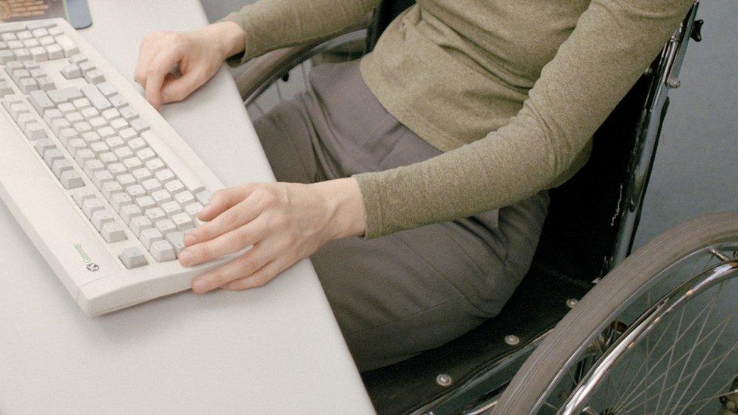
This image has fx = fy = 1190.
**Question:** Let me know the depth of the gray trousers.
**Answer:** 1.38 m

**Question:** Give your best guess for how wide the gray trousers is.
**Answer:** 0.34 m

**Question:** dist the sweater cuff at (371, 204) to the gray trousers at (404, 263)?
**Answer:** 0.17 m

